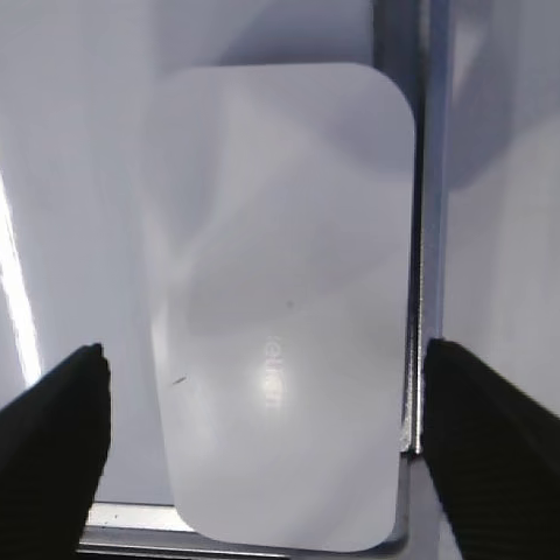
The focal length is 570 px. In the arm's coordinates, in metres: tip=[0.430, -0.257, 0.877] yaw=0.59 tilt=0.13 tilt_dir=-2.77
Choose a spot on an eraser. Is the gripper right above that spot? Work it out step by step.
Eraser: pixel (278, 281)
Going straight down, the gripper lands at: (272, 327)
Offset right in the image ≈ 0.001 m
Offset up in the image ≈ 0.012 m
Image right, in the arm's axes = (cos(yaw), sin(yaw)) = (cos(0.59), sin(0.59)) = (0.831, 0.556)
Image up, in the arm's axes = (-sin(yaw), cos(yaw)) = (-0.556, 0.831)
Move = offset right · image right + offset up · image up = 0.001 · (0.831, 0.556) + 0.012 · (-0.556, 0.831) = (-0.006, 0.011) m
Goal = tip + move = (0.430, -0.257) + (-0.006, 0.011) = (0.424, -0.246) m
Length of the move = √((-0.006)² + 0.011²) = 0.013 m
Lined up (within 0.02 m)? 0.013 < 0.02, so yes
